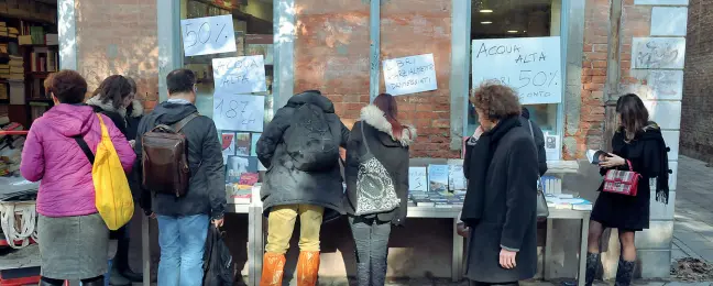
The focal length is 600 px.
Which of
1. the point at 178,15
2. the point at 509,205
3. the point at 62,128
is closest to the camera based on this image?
the point at 509,205

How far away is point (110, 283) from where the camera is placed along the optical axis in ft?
17.4

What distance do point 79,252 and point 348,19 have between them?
10.0ft

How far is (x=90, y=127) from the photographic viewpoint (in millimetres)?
3961

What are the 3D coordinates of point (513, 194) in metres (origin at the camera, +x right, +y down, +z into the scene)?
(0.85, 0.28, 3.23)

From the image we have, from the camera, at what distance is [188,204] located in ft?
13.8

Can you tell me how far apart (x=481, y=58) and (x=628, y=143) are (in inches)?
60.4

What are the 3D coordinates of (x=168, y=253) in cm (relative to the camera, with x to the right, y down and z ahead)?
(-138, 81, 437)

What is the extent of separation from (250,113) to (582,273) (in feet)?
10.9

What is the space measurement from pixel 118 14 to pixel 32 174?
2.37m

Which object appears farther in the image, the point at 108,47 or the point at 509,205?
the point at 108,47

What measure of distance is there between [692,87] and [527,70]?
12.8 metres

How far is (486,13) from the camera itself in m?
5.72

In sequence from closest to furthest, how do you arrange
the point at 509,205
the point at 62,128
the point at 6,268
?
the point at 509,205
the point at 62,128
the point at 6,268

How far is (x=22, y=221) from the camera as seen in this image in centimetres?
461

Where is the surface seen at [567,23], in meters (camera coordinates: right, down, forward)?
(1.98, -1.12, 5.58)

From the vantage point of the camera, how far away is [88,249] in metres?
3.99

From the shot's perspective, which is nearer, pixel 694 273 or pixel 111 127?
pixel 111 127

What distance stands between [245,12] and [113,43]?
1.29 meters

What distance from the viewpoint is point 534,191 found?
3275 millimetres

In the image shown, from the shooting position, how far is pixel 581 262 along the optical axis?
4984 mm

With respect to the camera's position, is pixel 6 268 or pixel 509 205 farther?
pixel 6 268

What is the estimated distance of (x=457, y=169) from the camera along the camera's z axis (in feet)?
18.1
